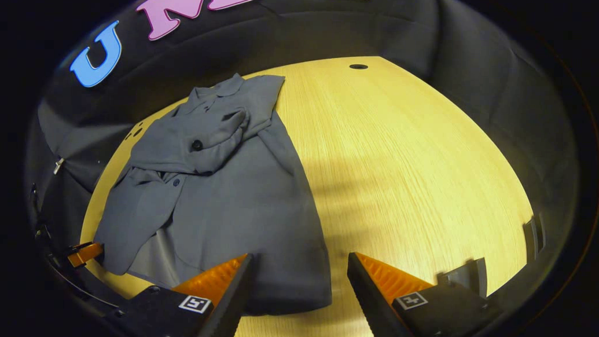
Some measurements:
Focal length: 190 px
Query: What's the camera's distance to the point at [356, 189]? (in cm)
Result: 18.7
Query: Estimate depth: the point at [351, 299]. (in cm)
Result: 11.3
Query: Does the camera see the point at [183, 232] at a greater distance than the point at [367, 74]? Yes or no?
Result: No.
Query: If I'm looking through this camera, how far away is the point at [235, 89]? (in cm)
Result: 46.6
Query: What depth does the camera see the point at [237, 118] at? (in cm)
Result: 24.5
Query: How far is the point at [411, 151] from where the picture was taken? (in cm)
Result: 20.4
